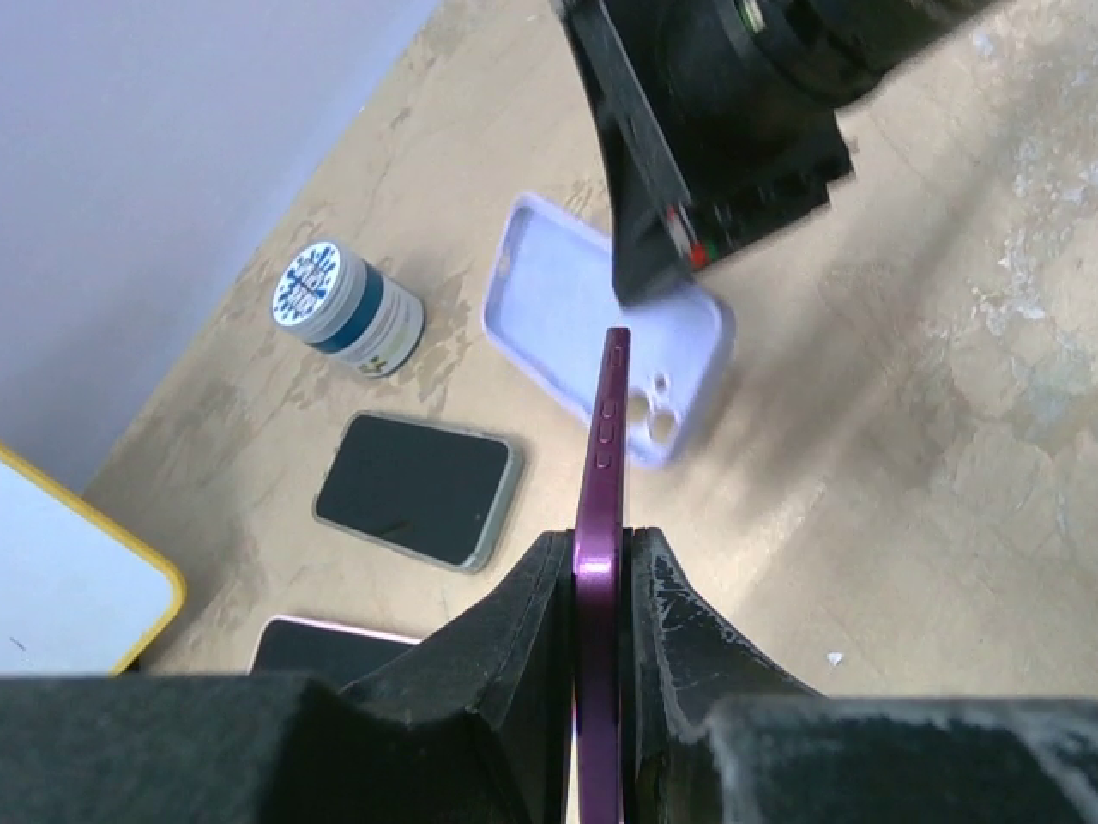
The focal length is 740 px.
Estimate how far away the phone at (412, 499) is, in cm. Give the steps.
Physical span ≈ 7.2 cm
Edges: (396, 549), (437, 427)
Apparent span = √((437 − 396)² + (549 − 427)²) = 129 px
Distance from the camera = focal length × physical span ÷ apparent span = 740 × 7.2 ÷ 129 = 41.3 cm
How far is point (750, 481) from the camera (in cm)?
32.9
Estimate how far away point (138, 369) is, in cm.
65.1
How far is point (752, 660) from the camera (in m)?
0.082
